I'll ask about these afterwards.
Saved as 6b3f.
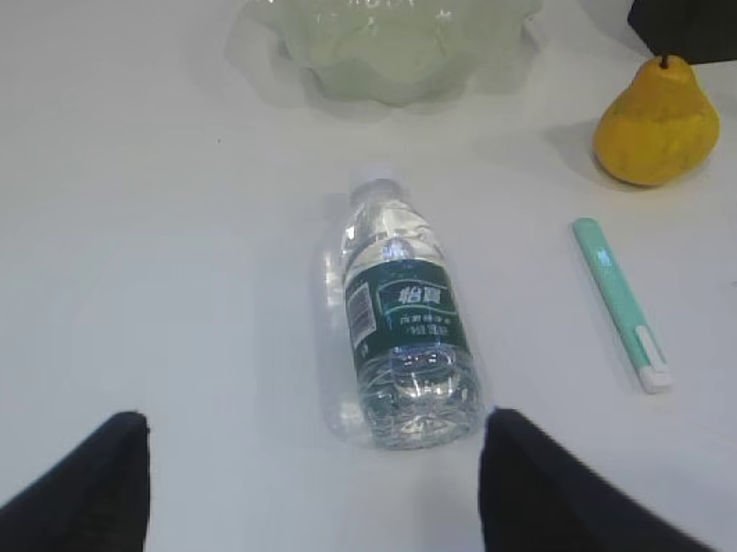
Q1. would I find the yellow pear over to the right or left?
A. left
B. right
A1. B.

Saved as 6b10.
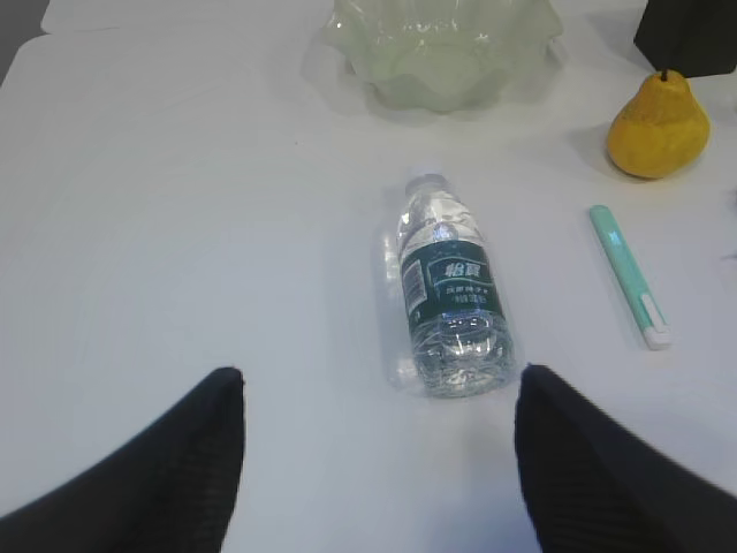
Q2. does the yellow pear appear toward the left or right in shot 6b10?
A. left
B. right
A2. B.

